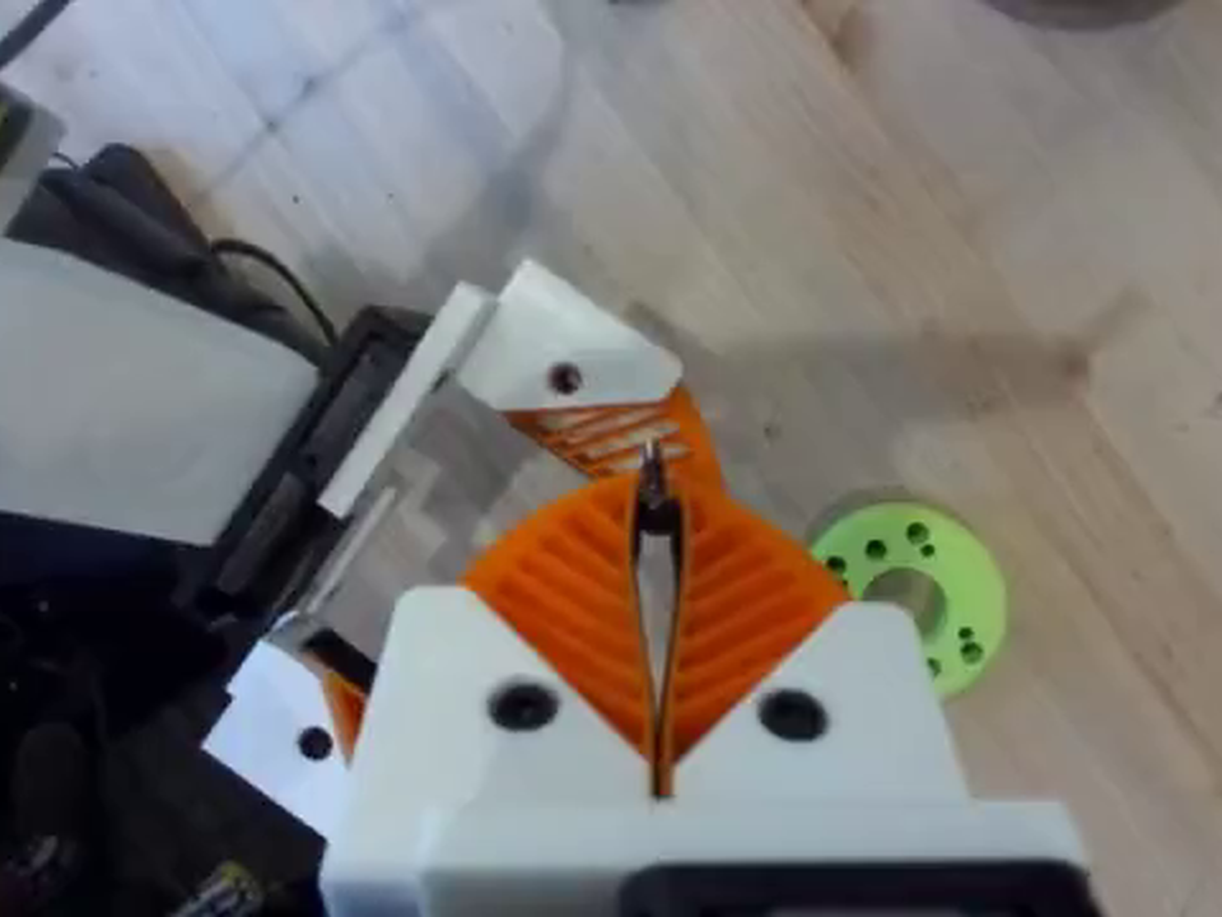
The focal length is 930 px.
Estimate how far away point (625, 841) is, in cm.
9.6
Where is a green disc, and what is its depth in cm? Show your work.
Location: (905, 556)
Endpoints: (861, 508), (994, 655)
Apparent size = √((994 − 861)² + (655 − 508)²) = 198 px
Real size ≈ 8.7 cm
Depth = focal length × real size / apparent size = 930 × 8.7 / 198 = 40.9 cm
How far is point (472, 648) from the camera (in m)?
0.132
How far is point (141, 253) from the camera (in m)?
0.266
